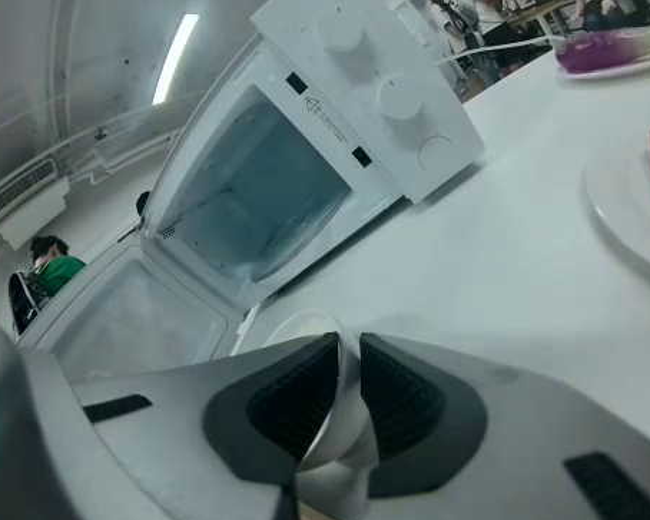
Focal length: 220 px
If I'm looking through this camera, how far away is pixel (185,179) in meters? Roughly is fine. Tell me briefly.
Somewhere near 0.25 meters.
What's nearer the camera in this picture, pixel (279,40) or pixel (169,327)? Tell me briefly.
Pixel (279,40) is closer.
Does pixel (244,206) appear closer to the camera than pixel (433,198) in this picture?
No
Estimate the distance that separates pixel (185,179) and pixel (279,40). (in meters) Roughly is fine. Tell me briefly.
It's about 0.20 meters.
